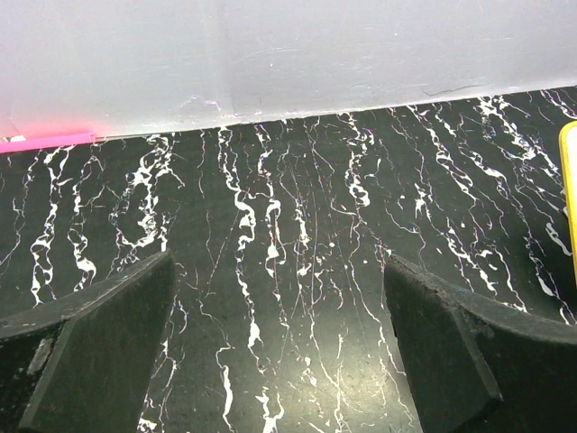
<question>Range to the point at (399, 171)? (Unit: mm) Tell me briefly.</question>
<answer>The depth of the point at (399, 171) is 545mm.</answer>
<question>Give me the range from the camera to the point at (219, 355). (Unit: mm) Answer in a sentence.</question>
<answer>The picture puts the point at (219, 355) at a depth of 396mm.</answer>
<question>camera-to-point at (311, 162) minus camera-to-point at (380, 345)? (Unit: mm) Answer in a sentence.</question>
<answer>The point at (311, 162) is more remote from the camera than the point at (380, 345) by 154mm.</answer>
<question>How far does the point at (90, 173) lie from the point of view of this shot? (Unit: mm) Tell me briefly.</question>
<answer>The point at (90, 173) appears at a camera distance of 543mm.</answer>
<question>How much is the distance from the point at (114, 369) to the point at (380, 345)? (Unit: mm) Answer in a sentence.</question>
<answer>The real-world distance between the point at (114, 369) and the point at (380, 345) is approximately 360mm.</answer>
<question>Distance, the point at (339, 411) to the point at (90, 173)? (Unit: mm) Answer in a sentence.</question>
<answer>The segment joining the point at (339, 411) and the point at (90, 173) has a length of 481mm.</answer>
